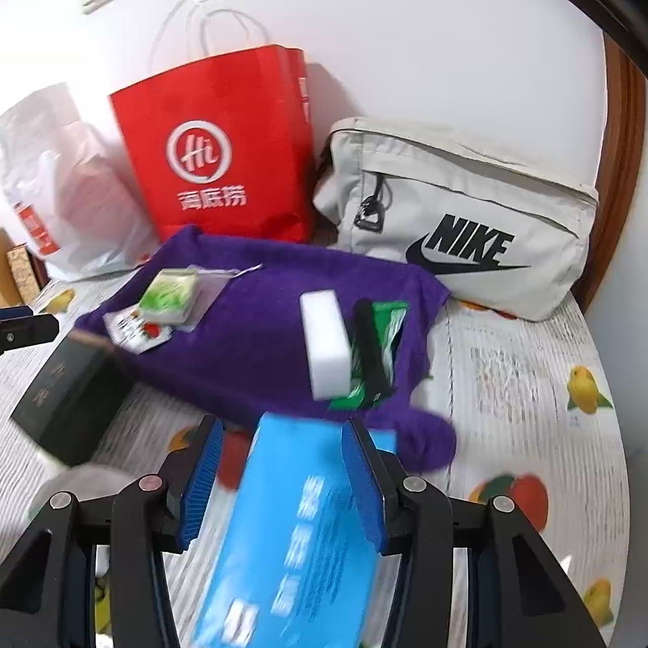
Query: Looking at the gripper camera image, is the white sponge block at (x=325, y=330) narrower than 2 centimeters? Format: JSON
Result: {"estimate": false}
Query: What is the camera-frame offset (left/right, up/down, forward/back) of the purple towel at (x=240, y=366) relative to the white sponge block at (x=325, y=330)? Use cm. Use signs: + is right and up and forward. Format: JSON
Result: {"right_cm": -7.2, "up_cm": -3.2, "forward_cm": 5.3}
